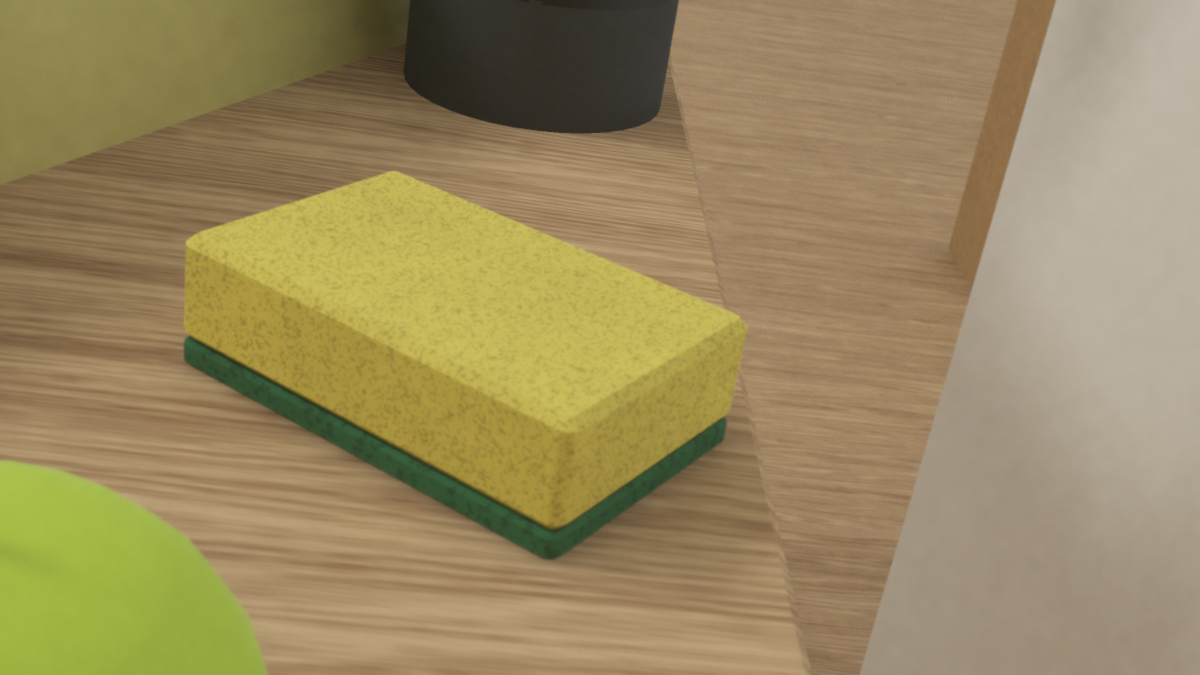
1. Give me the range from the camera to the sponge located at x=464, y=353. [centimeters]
26.3 centimetres
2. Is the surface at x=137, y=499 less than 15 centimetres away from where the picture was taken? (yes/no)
no
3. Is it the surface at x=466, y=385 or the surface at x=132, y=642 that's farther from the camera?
the surface at x=466, y=385
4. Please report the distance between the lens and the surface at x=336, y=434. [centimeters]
28.1 centimetres
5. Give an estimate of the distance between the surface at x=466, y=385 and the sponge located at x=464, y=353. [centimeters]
0.8 centimetres
